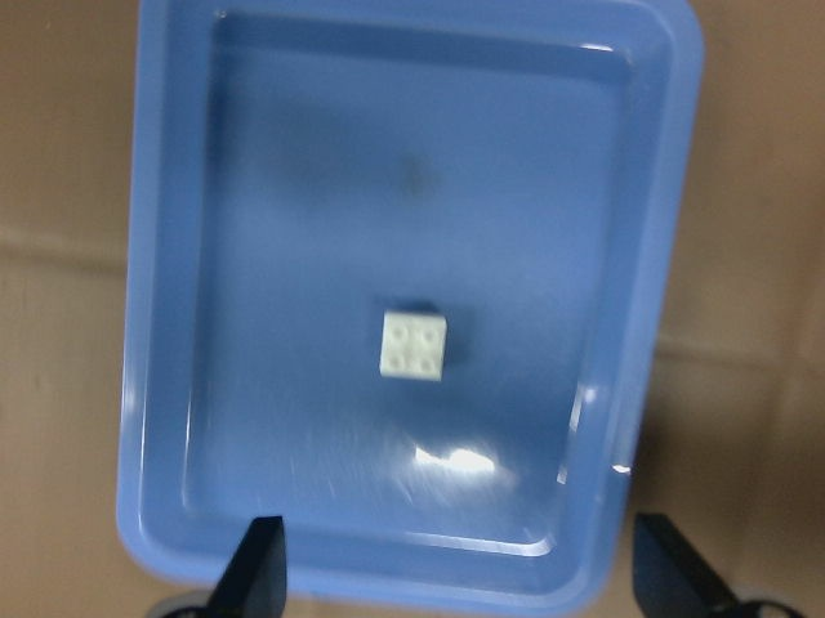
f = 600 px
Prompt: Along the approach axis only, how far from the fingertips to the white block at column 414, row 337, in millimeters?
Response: around 157 millimeters

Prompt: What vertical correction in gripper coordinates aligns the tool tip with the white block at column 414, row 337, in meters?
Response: 0.026 meters up

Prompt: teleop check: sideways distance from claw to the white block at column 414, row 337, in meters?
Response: 0.014 meters to the left

